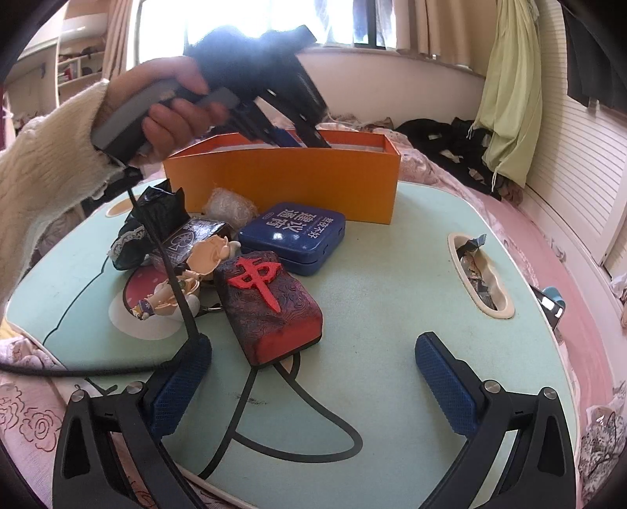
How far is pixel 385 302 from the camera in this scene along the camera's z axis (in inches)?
5.97

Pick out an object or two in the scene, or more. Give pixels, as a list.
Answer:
- cream knitted sleeve (43,172)
- mint-green table (392,298)

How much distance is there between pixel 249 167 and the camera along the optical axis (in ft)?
0.63

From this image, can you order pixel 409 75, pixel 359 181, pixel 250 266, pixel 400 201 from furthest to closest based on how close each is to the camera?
pixel 409 75
pixel 400 201
pixel 359 181
pixel 250 266

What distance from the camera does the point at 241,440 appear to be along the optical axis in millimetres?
81

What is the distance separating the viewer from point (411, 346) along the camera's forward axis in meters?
0.13

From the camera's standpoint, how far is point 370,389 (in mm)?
107

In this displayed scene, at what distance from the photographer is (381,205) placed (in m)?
0.21

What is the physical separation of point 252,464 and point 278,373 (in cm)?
4.7

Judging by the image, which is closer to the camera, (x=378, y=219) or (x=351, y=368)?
(x=351, y=368)

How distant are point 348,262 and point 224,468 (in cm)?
15.4

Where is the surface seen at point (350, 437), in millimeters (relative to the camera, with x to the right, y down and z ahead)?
(15, 73, 88)

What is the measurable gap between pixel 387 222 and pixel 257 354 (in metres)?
0.18

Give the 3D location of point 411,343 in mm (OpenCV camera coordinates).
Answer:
(55, 42, 129)

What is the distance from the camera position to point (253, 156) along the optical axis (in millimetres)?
184

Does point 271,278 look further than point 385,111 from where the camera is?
No

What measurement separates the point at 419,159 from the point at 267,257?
0.72 m

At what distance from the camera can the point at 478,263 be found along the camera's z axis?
0.19 meters
